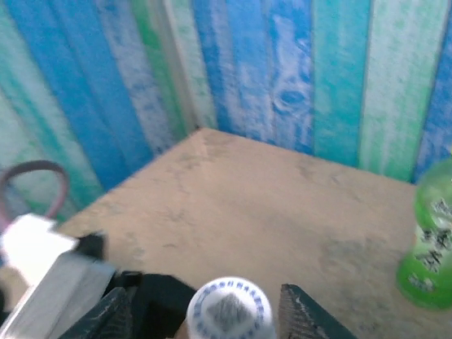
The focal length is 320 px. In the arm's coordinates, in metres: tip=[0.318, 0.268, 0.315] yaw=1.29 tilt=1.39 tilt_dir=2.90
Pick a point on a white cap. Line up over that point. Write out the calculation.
White cap: pixel (230, 322)
Going straight down, the gripper lands at: (211, 317)
Error right in the image: about 0.006 m
Error up in the image: about -0.001 m
Image right, in the arm's axes = (cos(yaw), sin(yaw)) = (cos(1.29), sin(1.29)) = (0.277, 0.961)
Image up, in the arm's axes = (-sin(yaw), cos(yaw)) = (-0.961, 0.277)
Move = error right * image right + error up * image up = 0.006 * (0.277, 0.961) + (-0.001) * (-0.961, 0.277) = (0.003, 0.005) m
Target = tip + move = (0.318, 0.268) + (0.003, 0.005) = (0.321, 0.273) m
Distance to move = sqrt(0.003^2 + 0.005^2) = 0.006 m
Lined up before moving (within 0.02 m)? 0.006 < 0.02, so yes
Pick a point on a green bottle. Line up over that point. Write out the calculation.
Green bottle: pixel (429, 272)
Going straight down, the gripper lands at: (211, 317)
Error right in the image: about 0.190 m
Error up in the image: about 0.160 m
Image right, in the arm's axes = (cos(yaw), sin(yaw)) = (cos(1.29), sin(1.29)) = (0.277, 0.961)
Image up, in the arm's axes = (-sin(yaw), cos(yaw)) = (-0.961, 0.277)
Move = error right * image right + error up * image up = 0.190 * (0.277, 0.961) + 0.160 * (-0.961, 0.277) = (-0.101, 0.227) m
Target = tip + move = (0.318, 0.268) + (-0.101, 0.227) = (0.217, 0.495) m
Distance to move = sqrt((-0.101)^2 + 0.227^2) = 0.248 m
Lined up before moving (within 0.02 m)? 0.248 >= 0.02, so no
